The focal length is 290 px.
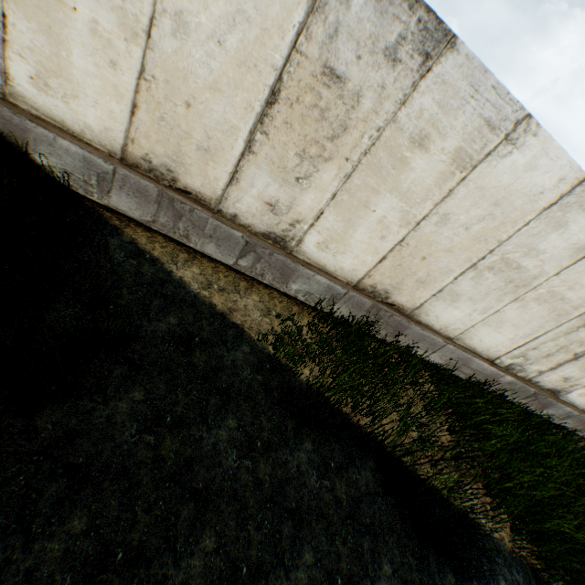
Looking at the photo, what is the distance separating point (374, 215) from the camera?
398 cm

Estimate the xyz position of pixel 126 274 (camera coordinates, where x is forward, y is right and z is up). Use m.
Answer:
(3.66, -2.08, 0.22)

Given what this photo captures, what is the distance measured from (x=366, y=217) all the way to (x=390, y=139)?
977 mm

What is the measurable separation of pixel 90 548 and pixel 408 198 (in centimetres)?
457

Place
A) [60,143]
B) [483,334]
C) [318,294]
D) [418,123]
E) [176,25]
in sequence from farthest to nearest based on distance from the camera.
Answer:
1. [483,334]
2. [318,294]
3. [60,143]
4. [418,123]
5. [176,25]

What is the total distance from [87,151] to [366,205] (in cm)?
352

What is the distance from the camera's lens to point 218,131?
3.36m

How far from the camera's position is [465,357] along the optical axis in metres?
5.92

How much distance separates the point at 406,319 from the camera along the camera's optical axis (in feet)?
17.3

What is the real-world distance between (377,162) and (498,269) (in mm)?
2645

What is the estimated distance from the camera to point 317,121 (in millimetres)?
3260

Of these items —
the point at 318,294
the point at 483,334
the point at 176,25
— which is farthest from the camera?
the point at 483,334

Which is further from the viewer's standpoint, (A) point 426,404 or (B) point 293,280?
(A) point 426,404

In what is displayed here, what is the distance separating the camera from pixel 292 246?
4355 mm

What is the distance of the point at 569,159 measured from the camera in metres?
3.43

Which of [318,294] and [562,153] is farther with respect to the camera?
[318,294]

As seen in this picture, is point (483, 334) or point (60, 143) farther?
point (483, 334)

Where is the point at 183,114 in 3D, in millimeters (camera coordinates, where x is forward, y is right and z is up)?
(3264, -1219, 1984)

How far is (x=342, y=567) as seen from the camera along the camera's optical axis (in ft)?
9.42

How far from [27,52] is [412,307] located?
587 centimetres

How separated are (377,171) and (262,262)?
2.04 meters

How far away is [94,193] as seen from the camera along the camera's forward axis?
3.87 meters

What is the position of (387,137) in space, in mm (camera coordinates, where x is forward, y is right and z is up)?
(3346, 1082, 1772)
